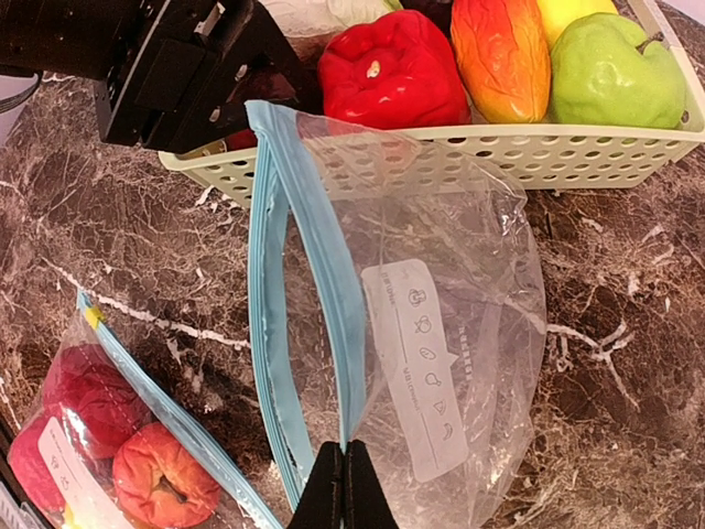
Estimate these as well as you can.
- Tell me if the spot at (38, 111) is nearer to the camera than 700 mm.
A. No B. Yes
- B
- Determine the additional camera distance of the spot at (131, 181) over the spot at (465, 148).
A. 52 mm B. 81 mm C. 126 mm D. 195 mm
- C
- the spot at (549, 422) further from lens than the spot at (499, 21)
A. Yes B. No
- A
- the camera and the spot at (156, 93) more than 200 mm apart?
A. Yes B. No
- B
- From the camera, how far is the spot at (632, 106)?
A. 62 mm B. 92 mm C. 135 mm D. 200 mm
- C
